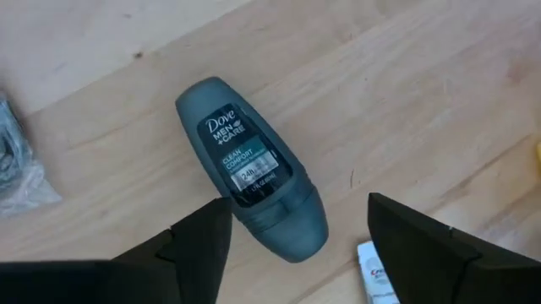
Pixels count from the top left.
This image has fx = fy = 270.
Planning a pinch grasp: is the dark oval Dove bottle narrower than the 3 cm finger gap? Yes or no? No
